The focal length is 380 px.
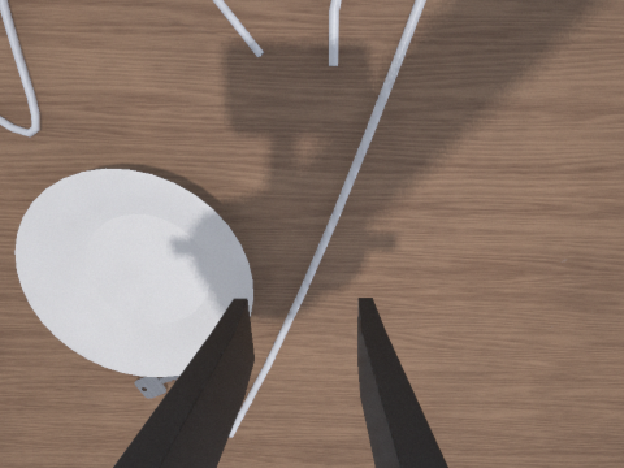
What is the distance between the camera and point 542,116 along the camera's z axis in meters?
0.206

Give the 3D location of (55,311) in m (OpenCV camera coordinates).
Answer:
(-0.163, 0.049, 0.249)

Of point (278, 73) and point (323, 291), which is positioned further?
point (323, 291)

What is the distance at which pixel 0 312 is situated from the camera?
0.891 ft

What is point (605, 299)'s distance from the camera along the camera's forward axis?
247 mm

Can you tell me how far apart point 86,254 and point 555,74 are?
0.958 ft

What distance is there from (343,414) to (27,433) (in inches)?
10.06

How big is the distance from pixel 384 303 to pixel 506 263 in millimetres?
82

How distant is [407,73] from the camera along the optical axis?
0.661 ft

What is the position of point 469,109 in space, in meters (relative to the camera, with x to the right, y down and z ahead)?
(0.087, -0.068, 0.207)

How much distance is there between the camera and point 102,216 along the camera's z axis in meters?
0.234

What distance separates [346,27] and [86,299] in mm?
230

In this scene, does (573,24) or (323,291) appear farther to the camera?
(323,291)

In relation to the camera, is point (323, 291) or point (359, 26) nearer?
point (359, 26)

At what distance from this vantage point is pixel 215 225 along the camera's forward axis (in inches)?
8.66

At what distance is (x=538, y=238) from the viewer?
0.233 metres

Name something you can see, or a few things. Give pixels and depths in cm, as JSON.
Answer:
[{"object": "plate", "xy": [129, 269], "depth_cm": 25.0}, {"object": "key", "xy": [154, 385], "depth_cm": 28.6}]

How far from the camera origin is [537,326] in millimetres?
257
